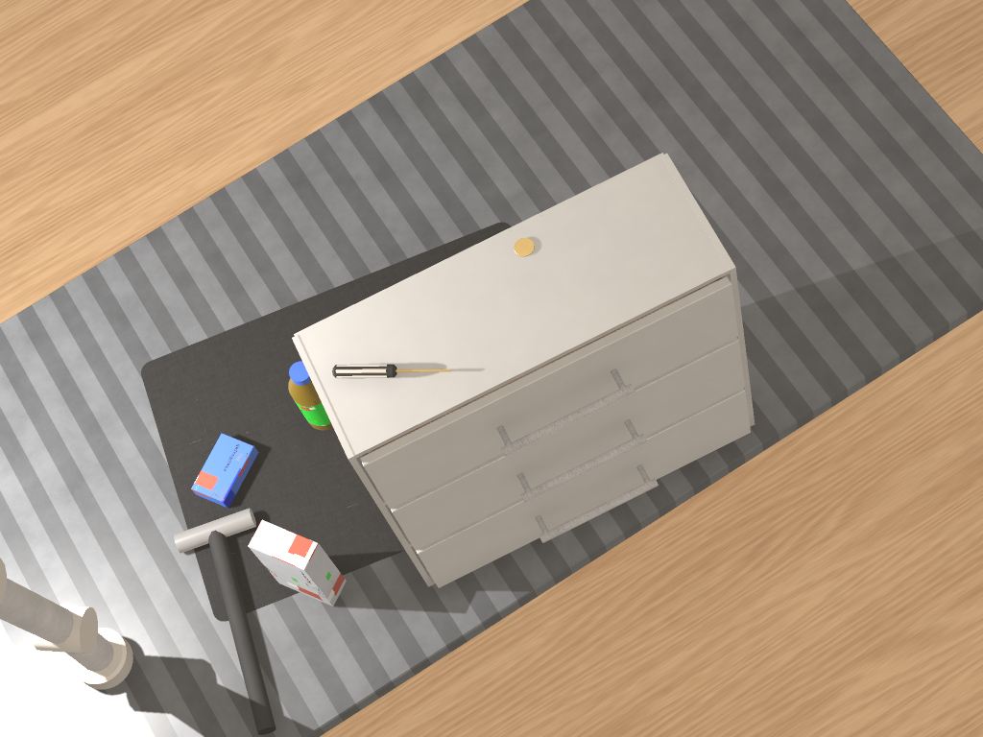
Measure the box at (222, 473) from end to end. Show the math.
Physical span ~ 9.2 cm
Opposite edges: (209, 499), (240, 441)
Apparent span = sqrt((240 - 209)**2 + (499 - 441)**2) = 66 px
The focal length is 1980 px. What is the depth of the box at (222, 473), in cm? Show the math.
Distance = focal length * physical span / apparent span = 1980 * 9.2 / 66 = 276.0 cm
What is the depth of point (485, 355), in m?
2.247
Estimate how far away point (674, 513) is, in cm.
335.5
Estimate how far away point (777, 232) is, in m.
2.770
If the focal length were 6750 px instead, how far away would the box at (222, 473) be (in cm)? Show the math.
Distance = focal length * physical span / apparent span = 6750 * 9.2 / 66 = 940.9 cm
